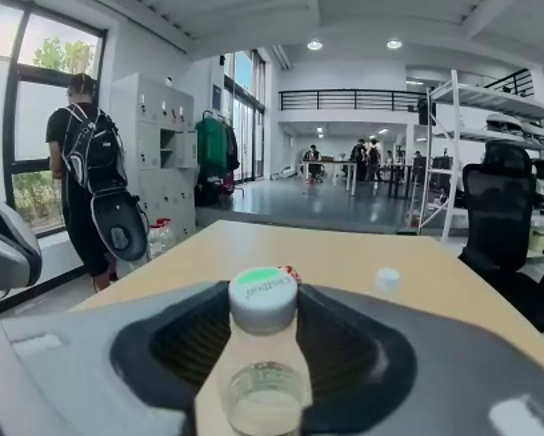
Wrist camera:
Q: Figure out the depth difference between the surface at (266, 103) and the closer surface at (147, 63)
A: 3.10 m
Q: Say the depth of the surface at (188, 226).
A: 2.50 m
Q: Can you tell how far the surface at (190, 220) is from the camera?
A: 2.52 m
Q: Depth-wise, which is further back, the surface at (166, 36) or the surface at (140, 107)?
A: the surface at (166, 36)
Q: What's the depth of the surface at (224, 371) in this frame?
A: 0.28 m
Q: Quick check: how far is the surface at (147, 63) from the surface at (140, 107)?
A: 0.95 m
Q: Report the point-to-point distance between the surface at (224, 371) and the surface at (190, 220).
A: 2.45 m
